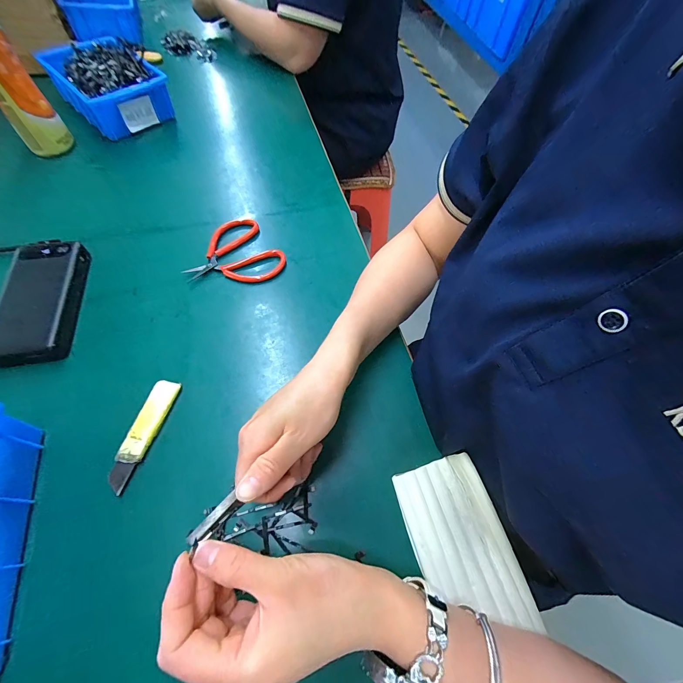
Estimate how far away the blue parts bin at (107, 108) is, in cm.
56.3
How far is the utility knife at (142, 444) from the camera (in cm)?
31.9
